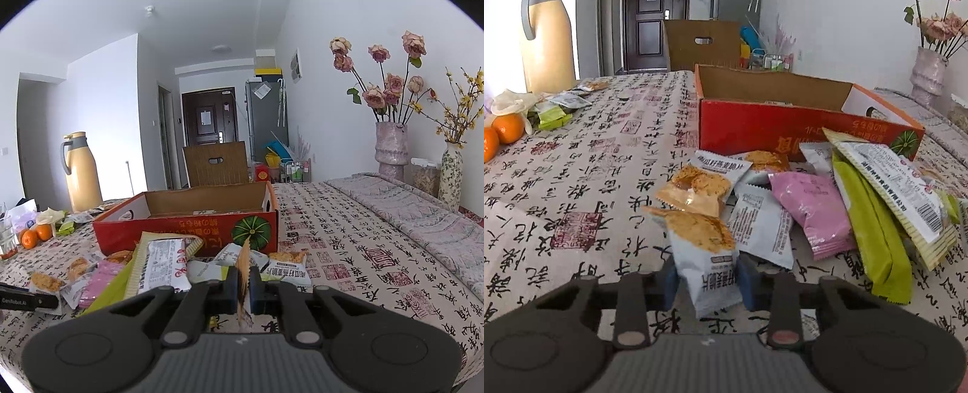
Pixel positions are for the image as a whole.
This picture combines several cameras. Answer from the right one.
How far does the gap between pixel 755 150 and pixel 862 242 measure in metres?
0.16

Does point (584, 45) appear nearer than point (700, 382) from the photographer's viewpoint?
No

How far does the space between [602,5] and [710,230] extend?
4.20 m

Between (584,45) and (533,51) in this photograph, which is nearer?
(533,51)

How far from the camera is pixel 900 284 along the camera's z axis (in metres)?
0.15

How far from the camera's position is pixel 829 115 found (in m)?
0.27

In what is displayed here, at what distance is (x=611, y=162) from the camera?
0.28 metres

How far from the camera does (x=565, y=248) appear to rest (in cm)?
17.3

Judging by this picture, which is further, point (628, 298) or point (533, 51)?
point (533, 51)

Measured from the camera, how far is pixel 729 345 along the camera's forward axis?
57 millimetres

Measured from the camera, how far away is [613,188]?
24.1 cm

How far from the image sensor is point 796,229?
21.4 cm

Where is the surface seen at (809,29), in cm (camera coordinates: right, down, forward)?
(64.0, -124.2, 162.6)

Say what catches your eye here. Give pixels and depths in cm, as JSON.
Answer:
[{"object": "tan thermos jug", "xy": [545, 37], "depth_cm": 41.8}, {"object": "pink packet", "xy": [813, 207], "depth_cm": 19.5}, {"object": "red open cardboard box", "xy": [785, 129], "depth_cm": 28.0}, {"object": "white cracker packet", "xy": [707, 253], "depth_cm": 12.3}, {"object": "long green packet", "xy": [873, 228], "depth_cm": 17.3}]

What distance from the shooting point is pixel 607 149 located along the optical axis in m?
0.30

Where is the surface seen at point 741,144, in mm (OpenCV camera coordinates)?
(17, -57, 287)

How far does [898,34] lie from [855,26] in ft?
1.20

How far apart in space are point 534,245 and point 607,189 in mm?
92
